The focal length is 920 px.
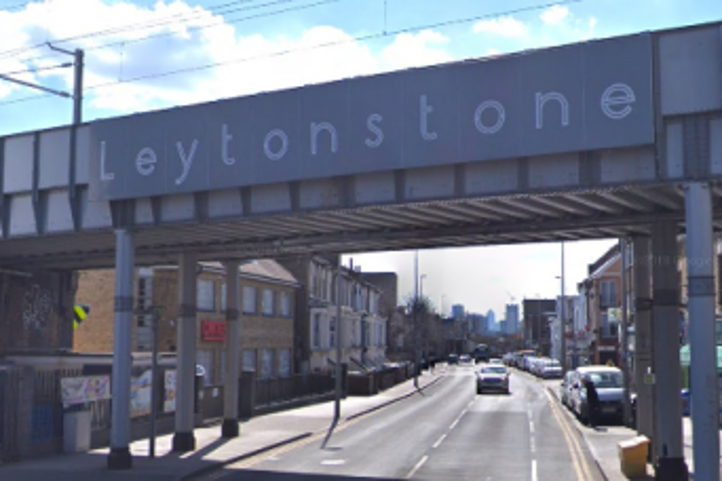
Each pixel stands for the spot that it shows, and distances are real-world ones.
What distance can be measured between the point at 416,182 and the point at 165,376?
48.1ft

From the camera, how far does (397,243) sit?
23.1 meters

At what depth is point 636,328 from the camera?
23.0 metres

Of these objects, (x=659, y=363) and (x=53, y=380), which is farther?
(x=53, y=380)

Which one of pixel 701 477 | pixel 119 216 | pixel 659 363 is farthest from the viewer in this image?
pixel 119 216

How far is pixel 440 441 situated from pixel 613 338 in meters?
34.9

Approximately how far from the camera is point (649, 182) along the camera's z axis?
15.8m

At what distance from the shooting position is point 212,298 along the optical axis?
41819mm

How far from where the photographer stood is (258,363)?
45864mm

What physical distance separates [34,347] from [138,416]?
4.58 metres

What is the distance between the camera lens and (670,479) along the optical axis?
60.1 feet

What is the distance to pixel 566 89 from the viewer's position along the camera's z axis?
1639 centimetres

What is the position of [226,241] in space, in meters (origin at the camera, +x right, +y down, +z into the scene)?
(-3.66, 0.07, 25.47)

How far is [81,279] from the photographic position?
38156mm

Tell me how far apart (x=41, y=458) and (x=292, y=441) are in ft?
26.3

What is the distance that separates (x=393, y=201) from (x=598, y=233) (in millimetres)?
6145

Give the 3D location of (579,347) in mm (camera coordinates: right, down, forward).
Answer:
(18408, 8973, 75803)

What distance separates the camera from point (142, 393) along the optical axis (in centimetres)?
2822

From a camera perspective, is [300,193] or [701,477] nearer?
[701,477]

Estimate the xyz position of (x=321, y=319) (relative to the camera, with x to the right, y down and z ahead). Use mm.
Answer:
(-2549, 5286, 60464)

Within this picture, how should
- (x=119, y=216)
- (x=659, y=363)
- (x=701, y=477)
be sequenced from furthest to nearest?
1. (x=119, y=216)
2. (x=659, y=363)
3. (x=701, y=477)

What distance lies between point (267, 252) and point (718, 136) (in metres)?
14.3

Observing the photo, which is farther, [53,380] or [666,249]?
[53,380]
